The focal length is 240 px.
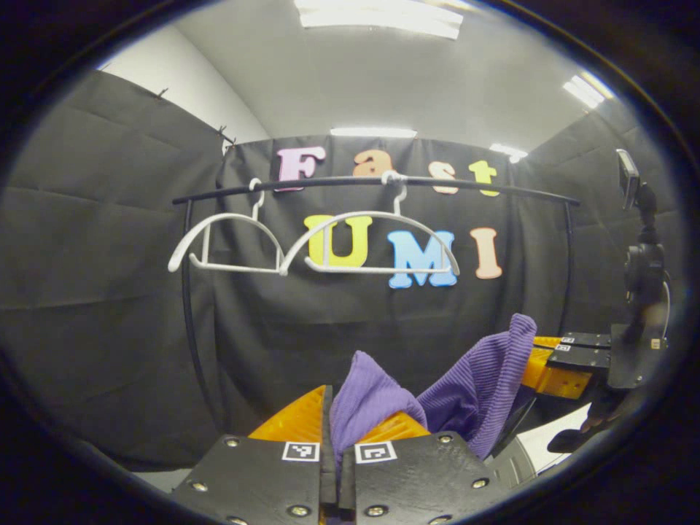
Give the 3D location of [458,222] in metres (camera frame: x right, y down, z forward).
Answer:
(0.542, -0.223, 1.059)

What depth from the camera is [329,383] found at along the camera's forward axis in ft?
3.151

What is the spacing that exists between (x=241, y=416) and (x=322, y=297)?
97.8 centimetres

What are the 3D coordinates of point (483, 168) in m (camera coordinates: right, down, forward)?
(0.768, -0.604, 1.068)

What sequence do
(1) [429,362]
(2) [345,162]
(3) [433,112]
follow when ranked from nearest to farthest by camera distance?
(1) [429,362], (2) [345,162], (3) [433,112]

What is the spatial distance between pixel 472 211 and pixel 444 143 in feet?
1.645

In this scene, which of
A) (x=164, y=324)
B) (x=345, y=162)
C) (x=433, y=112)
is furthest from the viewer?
(x=433, y=112)

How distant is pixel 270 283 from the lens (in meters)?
1.030

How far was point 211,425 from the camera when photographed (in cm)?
77.1

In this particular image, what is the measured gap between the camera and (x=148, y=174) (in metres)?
0.670

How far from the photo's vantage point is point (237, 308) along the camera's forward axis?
101.5 cm

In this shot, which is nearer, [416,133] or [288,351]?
[288,351]

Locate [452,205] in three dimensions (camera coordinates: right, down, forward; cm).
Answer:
(52.4, -32.7, 107.2)

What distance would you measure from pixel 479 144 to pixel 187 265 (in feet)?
11.333

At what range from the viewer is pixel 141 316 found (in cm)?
63.6

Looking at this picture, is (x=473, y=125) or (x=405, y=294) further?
(x=473, y=125)

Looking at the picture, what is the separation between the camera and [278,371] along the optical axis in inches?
38.10

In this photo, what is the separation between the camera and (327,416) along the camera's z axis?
8.2 cm

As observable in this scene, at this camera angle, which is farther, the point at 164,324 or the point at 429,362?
the point at 429,362

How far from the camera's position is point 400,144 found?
1151mm

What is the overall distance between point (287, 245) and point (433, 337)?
34.33 inches

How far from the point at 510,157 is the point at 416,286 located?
3.624ft

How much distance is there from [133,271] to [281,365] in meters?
0.821
